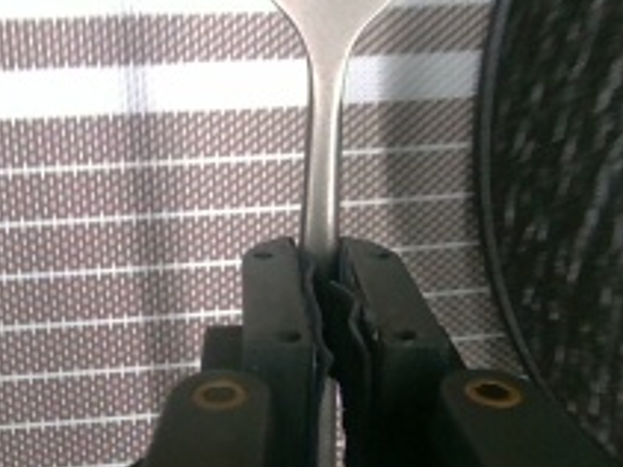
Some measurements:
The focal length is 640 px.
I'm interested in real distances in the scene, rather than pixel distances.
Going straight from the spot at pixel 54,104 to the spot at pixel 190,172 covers 4 cm.
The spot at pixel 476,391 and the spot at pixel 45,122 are 12 cm apart.
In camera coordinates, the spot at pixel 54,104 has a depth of 15 cm.
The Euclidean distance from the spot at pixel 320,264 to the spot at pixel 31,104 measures 9 cm.
